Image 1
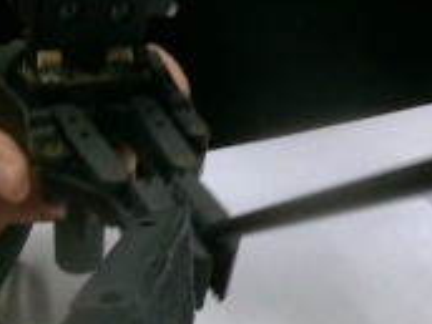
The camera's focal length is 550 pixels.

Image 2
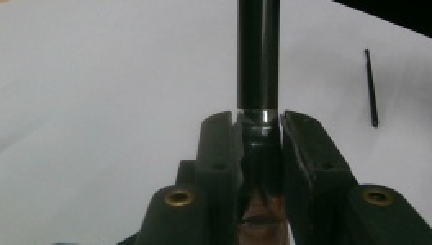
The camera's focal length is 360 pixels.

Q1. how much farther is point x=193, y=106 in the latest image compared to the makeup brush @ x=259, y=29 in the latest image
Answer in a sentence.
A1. Point x=193, y=106 in the latest image is farther by 238mm.

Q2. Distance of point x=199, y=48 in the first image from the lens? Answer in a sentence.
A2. It's 767mm away.

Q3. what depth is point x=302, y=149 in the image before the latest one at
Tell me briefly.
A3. Somewhere near 502mm.

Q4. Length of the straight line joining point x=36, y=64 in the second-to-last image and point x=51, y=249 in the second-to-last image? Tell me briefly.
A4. Best guess: 223mm.

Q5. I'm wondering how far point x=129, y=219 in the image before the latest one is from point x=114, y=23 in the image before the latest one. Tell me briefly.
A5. ~84mm

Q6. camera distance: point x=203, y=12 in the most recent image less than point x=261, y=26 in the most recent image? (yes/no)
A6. No.

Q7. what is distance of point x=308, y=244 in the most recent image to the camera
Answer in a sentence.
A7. It's about 77mm away.

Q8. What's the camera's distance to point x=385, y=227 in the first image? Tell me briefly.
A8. 361mm or so.

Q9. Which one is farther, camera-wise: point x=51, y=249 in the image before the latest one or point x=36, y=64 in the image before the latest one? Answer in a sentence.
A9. Point x=51, y=249 in the image before the latest one sits farther back.

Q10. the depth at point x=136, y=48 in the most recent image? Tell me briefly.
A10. Roughly 374mm.

